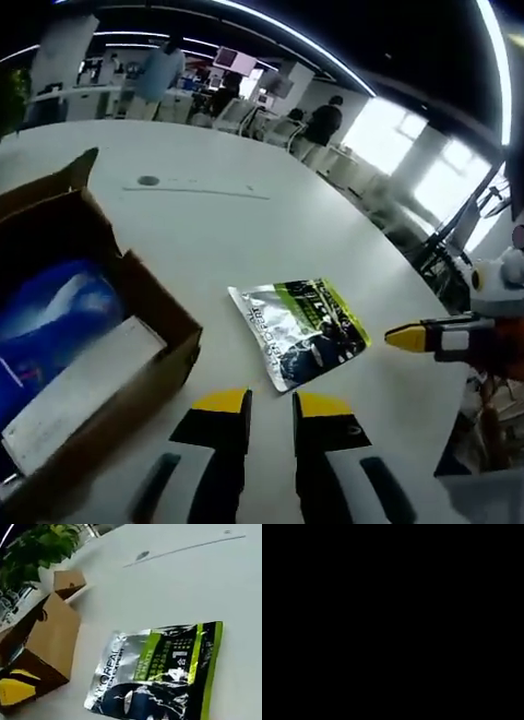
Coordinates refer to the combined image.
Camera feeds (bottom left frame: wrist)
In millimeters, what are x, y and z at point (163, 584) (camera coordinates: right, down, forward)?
(54, -65, 323)

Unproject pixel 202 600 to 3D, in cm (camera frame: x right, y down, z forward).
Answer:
(9.3, -2.9, 24.0)

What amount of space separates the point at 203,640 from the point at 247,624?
0.051m

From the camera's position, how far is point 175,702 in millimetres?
162

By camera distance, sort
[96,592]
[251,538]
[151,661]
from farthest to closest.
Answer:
[96,592]
[251,538]
[151,661]

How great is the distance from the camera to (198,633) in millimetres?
201

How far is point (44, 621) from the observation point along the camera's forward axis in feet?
1.003

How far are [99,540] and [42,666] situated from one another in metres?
0.985

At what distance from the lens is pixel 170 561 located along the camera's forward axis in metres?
0.370

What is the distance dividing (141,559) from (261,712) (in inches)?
16.79

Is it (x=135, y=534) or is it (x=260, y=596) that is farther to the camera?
(x=135, y=534)

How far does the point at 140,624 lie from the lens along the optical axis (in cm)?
27.9

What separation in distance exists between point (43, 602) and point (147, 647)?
260 millimetres

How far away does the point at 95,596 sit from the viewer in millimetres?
452

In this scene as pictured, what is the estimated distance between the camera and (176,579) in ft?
1.026

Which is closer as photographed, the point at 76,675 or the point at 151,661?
the point at 151,661

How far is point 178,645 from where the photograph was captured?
20.6 cm
